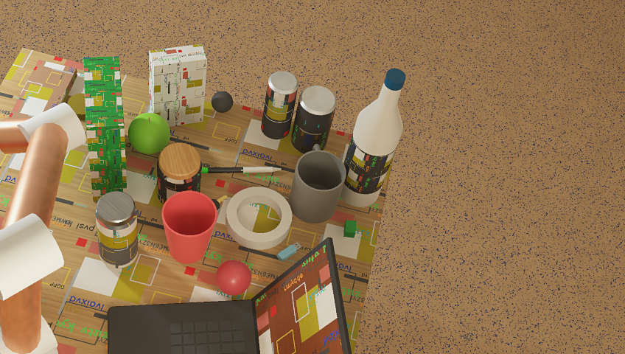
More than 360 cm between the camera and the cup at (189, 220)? No.
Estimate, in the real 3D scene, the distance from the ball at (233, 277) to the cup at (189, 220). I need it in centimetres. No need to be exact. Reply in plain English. The estimated distance from the cup at (189, 220) to the ball at (233, 277) is 13 cm.
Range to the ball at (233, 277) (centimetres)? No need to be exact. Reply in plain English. From the lens, the ball at (233, 277) is about 136 cm away.
